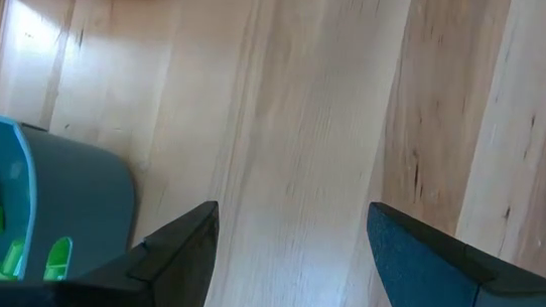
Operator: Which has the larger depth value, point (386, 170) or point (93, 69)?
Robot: point (93, 69)
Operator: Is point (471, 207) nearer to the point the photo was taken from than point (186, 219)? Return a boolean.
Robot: false
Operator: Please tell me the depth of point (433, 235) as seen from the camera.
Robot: 8.1 cm
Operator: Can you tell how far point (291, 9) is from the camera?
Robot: 18.7 cm
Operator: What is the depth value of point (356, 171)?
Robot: 17.1 cm
